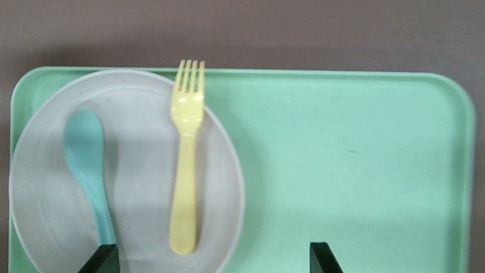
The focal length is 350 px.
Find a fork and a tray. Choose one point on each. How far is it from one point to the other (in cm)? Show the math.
Fork: at (186, 168), depth ≈ 29.4 cm
Tray: at (354, 177), depth ≈ 28.4 cm
Gap in the image plane ≈ 13.6 cm
Depth gap = 29.4 - 28.4 = 1.0 cm
Straight-line distance = √(gap in the image plane² + depth gap²) = √(13.6² + 1.0²) = 13.6 cm
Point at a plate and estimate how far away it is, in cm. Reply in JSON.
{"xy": [140, 177], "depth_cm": 30.6}
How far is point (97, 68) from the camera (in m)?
0.30
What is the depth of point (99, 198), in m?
0.30
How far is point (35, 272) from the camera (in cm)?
31.7
